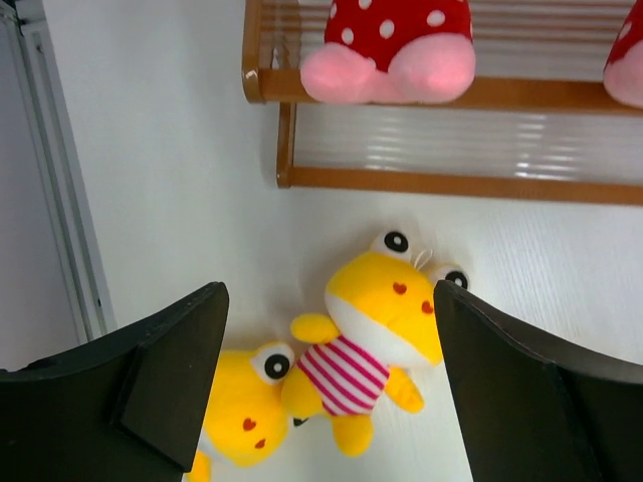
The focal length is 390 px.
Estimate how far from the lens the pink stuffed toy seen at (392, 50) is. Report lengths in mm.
199 millimetres from the camera.
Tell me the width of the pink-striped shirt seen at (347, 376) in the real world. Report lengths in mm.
77 millimetres wide.
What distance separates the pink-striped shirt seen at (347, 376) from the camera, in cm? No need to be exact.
Roughly 34 centimetres from the viewpoint.
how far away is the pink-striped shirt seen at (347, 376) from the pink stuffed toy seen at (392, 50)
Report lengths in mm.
Roughly 261 millimetres.
